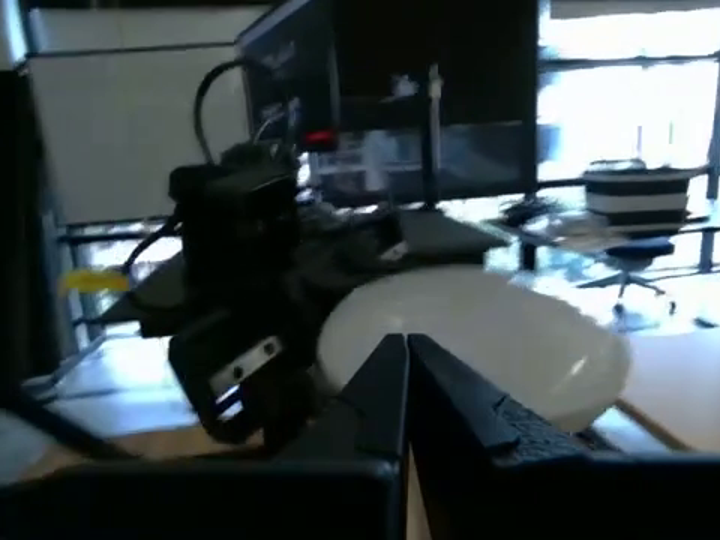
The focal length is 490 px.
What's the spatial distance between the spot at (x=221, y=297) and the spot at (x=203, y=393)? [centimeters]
roughly 8.3 cm

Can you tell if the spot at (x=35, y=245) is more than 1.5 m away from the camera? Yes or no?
yes

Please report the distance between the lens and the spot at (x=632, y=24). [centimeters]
roughly 324.7 cm

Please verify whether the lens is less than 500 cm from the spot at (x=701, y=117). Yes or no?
yes

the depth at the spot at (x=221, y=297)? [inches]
roughly 10.7 in

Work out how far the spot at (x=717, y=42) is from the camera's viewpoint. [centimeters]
roughly 331.8 cm

